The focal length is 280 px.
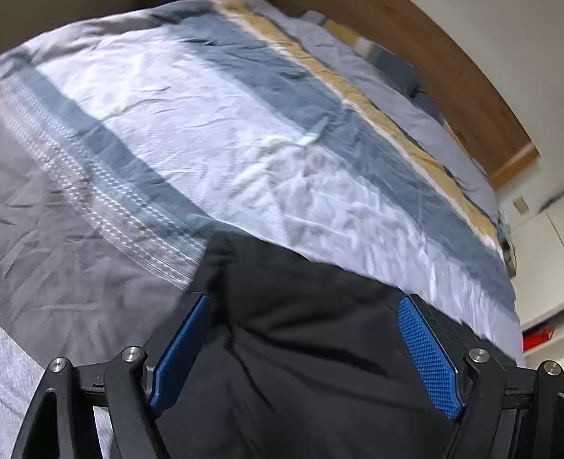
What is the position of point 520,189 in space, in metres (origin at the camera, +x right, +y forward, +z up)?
(1.631, 1.429, 0.262)

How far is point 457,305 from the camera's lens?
22.27 inches

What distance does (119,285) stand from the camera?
0.24 meters

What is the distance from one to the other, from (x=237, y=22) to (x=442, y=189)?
3.165ft

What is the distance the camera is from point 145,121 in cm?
35.5

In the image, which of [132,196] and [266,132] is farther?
[266,132]

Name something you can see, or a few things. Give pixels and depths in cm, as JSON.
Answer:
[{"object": "striped duvet", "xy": [207, 114], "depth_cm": 43.8}, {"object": "wooden headboard", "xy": [390, 21], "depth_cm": 105.6}, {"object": "black garment", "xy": [299, 367], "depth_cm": 27.1}]

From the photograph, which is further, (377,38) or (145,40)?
(377,38)

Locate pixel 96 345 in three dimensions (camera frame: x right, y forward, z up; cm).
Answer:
(-16.6, 19.7, -10.3)

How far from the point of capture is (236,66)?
22.87 inches

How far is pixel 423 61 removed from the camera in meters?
1.14

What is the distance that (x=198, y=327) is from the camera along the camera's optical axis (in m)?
0.10

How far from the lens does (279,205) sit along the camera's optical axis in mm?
418

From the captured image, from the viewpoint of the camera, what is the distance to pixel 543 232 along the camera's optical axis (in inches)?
53.54

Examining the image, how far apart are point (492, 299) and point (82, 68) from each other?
122.0 centimetres

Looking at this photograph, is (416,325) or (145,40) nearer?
(416,325)

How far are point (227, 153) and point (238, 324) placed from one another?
25.3 centimetres

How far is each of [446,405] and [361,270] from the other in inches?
15.53
